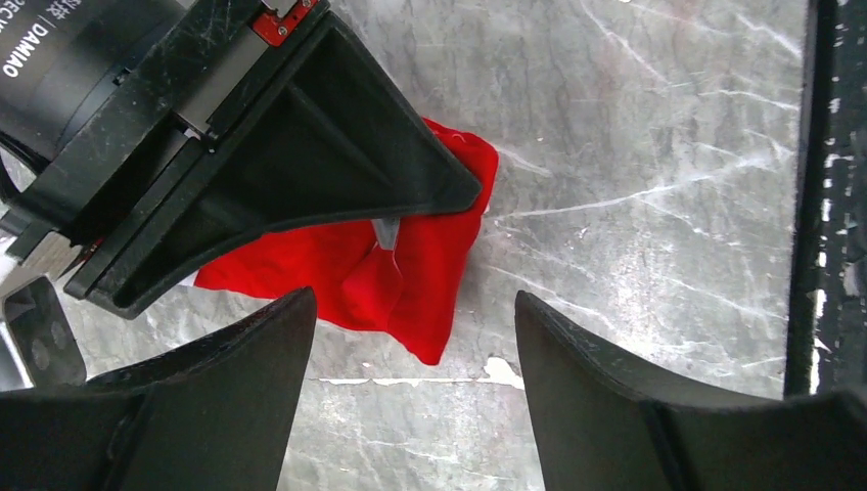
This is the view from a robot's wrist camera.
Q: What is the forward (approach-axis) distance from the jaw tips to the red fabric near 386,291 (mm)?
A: 18mm
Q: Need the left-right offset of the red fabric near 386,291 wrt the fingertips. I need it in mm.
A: left: 12mm
